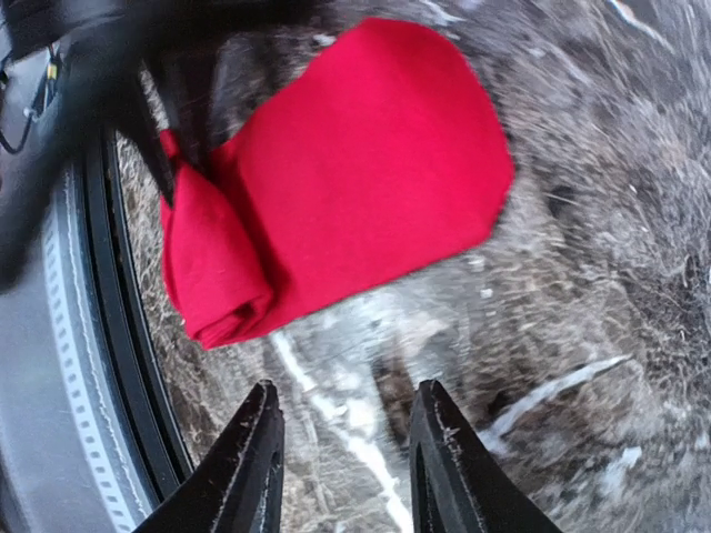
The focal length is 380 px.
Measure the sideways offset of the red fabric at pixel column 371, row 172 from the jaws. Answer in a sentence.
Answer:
The left-right offset of the red fabric with respect to the end effector is 0.6 cm to the right.
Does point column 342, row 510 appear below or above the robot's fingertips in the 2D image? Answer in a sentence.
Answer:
In the 2D image, point column 342, row 510 is below the robot's fingertips.
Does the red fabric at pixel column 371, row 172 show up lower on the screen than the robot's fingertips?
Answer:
No.
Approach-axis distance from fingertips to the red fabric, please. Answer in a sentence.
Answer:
The red fabric lies ahead of the gripper tips, along the gripper axis, by 6.0 cm.
